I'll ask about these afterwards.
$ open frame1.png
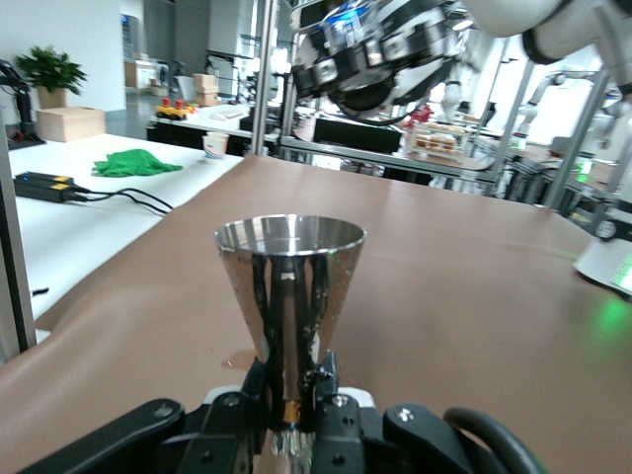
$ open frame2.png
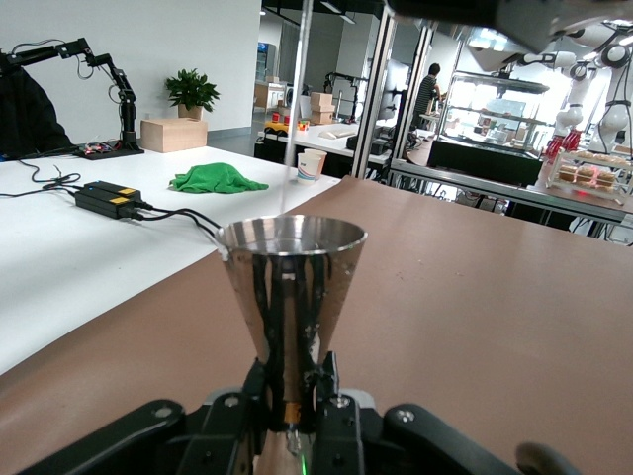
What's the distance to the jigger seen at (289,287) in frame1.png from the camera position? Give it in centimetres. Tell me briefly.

Around 10.6 cm.

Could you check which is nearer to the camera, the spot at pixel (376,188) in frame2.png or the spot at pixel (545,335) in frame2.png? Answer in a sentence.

Pretty sure it's the spot at pixel (545,335) in frame2.png.

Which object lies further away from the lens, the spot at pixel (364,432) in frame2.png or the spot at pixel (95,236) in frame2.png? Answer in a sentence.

The spot at pixel (95,236) in frame2.png is further away.

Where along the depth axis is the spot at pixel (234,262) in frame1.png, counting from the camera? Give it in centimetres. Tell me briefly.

Close to 10.9 cm.

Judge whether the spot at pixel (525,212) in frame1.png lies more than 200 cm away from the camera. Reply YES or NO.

NO

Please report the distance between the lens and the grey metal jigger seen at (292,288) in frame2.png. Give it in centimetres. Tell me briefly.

Depth: 10.6 cm.

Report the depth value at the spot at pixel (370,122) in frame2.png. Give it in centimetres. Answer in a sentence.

That's 126.7 cm.

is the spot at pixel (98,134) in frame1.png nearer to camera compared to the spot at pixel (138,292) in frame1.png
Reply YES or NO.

NO

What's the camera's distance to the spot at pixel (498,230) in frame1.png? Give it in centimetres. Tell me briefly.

Close to 111.2 cm.

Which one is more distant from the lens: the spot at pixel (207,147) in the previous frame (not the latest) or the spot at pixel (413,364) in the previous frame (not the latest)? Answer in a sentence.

The farther one is the spot at pixel (207,147) in the previous frame (not the latest).

